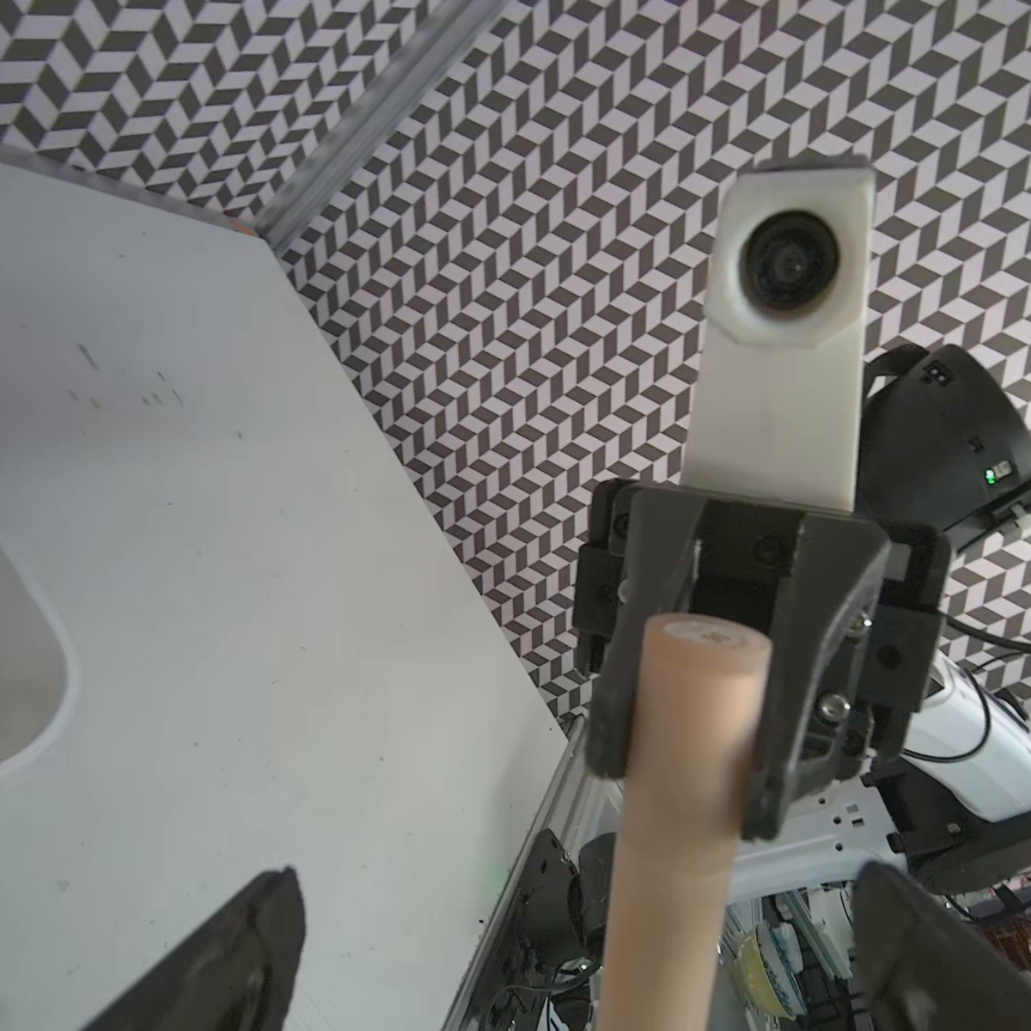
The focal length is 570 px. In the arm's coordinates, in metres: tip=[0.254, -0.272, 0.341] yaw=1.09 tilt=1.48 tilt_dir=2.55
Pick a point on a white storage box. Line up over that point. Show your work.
White storage box: at (31, 643)
Going straight down, the gripper lands: left of the picture
Error right in the picture ≈ -0.080 m (measured parallel to the ground, though from here the point appears right of the landing spot)
Error up in the picture ≈ 0.168 m
Picture right, in the arm's axes = (cos(yaw), sin(yaw)) = (cos(1.09), sin(1.09)) = (0.462, 0.887)
Picture up, in the arm's axes = (-sin(yaw), cos(yaw)) = (-0.887, 0.462)
Move = error right · picture right + error up · picture up = -0.080 · (0.462, 0.887) + 0.168 · (-0.887, 0.462) = (-0.186, 0.007) m
Goal = tip + move = (0.254, -0.272) + (-0.186, 0.007) = (0.068, -0.265) m
Distance to move = √((-0.186)² + 0.007²) = 0.186 m
Lined up before moving (within 0.02 m)? 0.186 ≥ 0.02, so no
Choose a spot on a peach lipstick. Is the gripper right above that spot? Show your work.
Peach lipstick: at (683, 803)
Going straight down, the gripper lands: left of the picture
Error right in the picture ≈ 0.014 m
Error up in the picture ≈ 0.013 m
Picture right, in the arm's axes = (cos(yaw), sin(yaw)) = (cos(1.09), sin(1.09)) = (0.462, 0.887)
Picture up, in the arm's axes = (-sin(yaw), cos(yaw)) = (-0.887, 0.462)
Move = error right · picture right + error up · picture up = 0.014 · (0.462, 0.887) + 0.013 · (-0.887, 0.462) = (-0.005, 0.018) m
Goal = tip + move = (0.254, -0.272) + (-0.005, 0.018) = (0.249, -0.254) m
Distance to move = √((-0.005)² + 0.018²) = 0.019 m
Lined up (within 0.02 m)? 0.019 < 0.02, so yes
